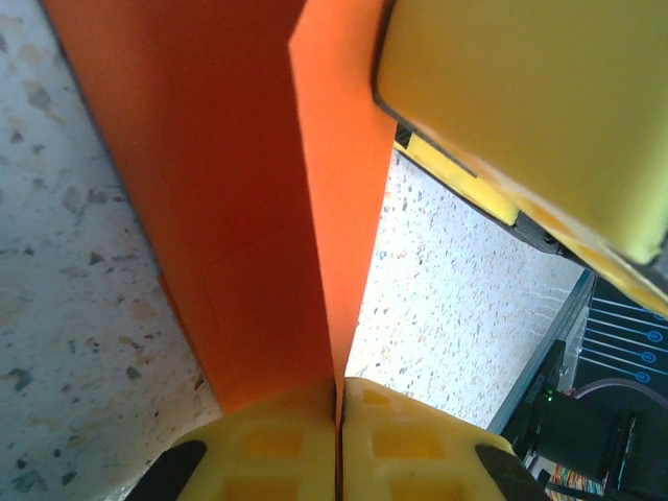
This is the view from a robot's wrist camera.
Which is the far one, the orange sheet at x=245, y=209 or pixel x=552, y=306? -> pixel x=552, y=306
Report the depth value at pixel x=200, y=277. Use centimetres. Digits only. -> 7.2
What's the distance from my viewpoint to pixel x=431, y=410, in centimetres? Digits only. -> 7.3
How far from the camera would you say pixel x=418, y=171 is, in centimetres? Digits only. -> 13.7
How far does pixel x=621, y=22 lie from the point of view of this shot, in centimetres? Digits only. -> 3.9
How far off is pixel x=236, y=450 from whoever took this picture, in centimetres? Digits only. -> 6.2
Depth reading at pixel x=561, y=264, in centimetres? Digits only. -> 37.7
